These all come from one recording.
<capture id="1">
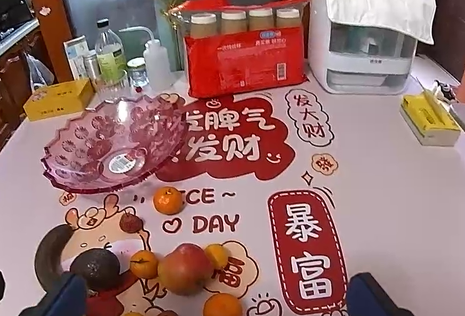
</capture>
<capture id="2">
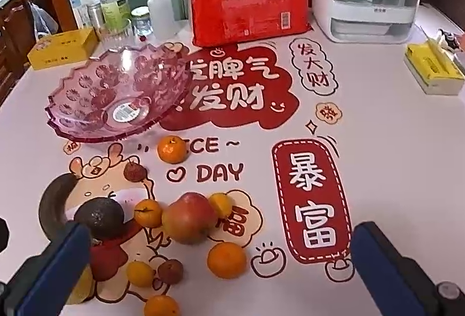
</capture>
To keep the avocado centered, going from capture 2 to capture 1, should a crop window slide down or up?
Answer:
down
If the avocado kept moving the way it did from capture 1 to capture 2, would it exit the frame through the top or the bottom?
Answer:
the top
